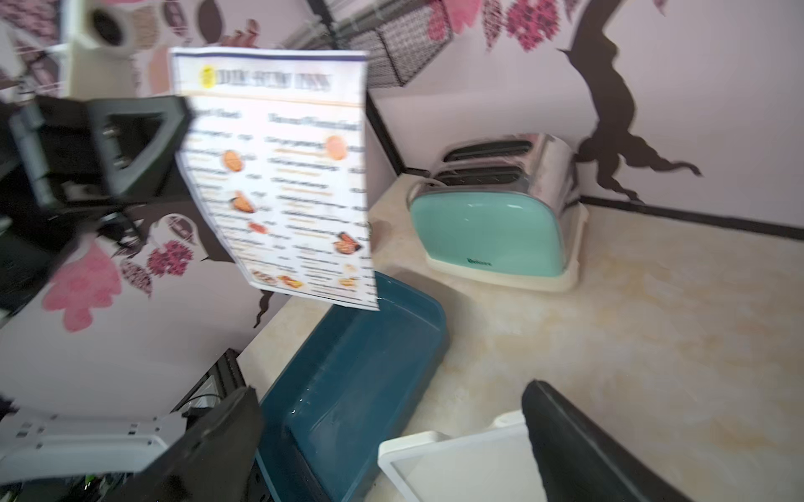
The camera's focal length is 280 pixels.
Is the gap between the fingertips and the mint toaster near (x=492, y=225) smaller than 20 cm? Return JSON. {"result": false}
